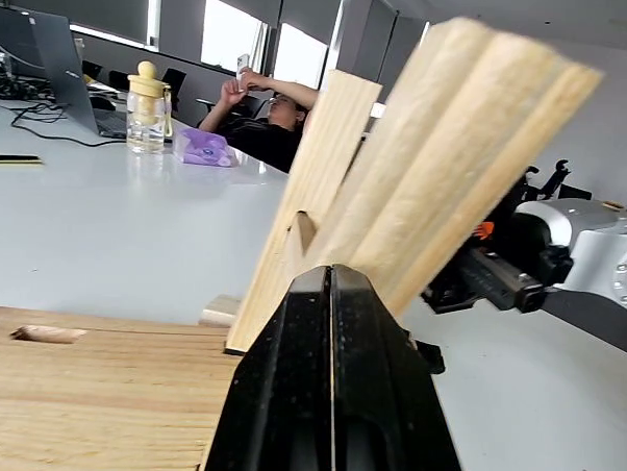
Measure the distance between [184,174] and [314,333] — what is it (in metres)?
0.702

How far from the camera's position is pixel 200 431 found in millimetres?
181

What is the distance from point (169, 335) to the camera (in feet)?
0.799

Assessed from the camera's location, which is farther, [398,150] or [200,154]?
[200,154]

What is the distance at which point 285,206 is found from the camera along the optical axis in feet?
0.641

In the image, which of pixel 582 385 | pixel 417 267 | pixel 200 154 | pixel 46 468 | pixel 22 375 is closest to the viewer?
pixel 417 267

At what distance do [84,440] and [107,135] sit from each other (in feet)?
2.691

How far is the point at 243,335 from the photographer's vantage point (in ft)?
0.724

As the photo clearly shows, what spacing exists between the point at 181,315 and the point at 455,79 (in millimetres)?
290

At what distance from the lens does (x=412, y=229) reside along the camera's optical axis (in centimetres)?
10.4

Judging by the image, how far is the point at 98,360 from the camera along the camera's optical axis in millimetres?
210

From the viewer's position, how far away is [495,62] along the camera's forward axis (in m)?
0.085

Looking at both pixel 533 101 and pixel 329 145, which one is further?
pixel 329 145

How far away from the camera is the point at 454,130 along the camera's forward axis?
0.092 m

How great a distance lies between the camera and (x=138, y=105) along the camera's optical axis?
731mm

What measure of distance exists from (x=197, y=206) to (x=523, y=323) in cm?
53.9

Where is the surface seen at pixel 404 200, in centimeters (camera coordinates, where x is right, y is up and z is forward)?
(2.9, 1.1, 10.0)

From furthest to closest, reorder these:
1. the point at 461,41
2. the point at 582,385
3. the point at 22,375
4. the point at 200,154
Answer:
the point at 200,154
the point at 582,385
the point at 22,375
the point at 461,41

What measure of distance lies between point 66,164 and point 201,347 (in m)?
0.535

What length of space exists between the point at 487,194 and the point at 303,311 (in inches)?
2.80

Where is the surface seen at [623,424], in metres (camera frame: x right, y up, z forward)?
(0.315, -0.192, 0.294)

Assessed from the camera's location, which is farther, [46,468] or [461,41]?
[46,468]

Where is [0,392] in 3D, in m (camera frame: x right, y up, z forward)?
(-0.176, -0.088, 0.175)
